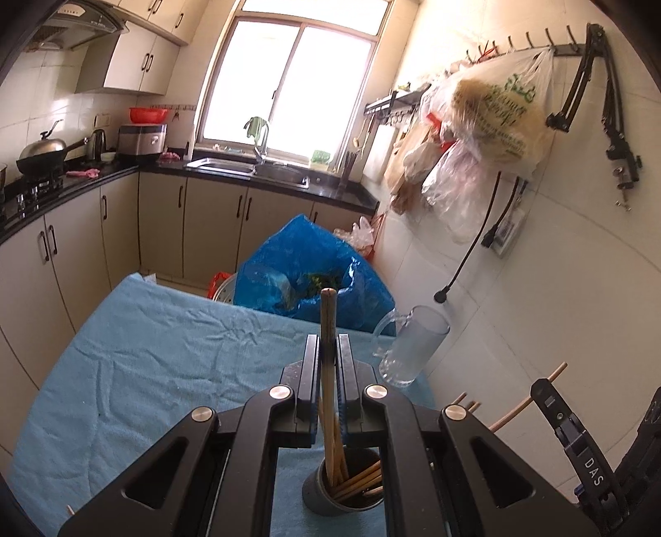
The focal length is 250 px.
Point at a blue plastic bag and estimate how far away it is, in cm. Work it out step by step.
Position in the image: (274, 280)
Opposite edges: (252, 256), (385, 287)
Size in the image = √((385 − 252)² + (287 − 256)²) = 137 px
True size ≈ 40.8 cm
Depth = focal length × true size / size in the image = 250 × 40.8 / 137 = 74.5 cm
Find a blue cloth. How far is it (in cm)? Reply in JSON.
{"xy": [157, 353], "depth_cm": 34.6}
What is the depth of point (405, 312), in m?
0.86
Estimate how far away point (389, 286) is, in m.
1.03
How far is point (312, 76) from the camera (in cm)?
145.2
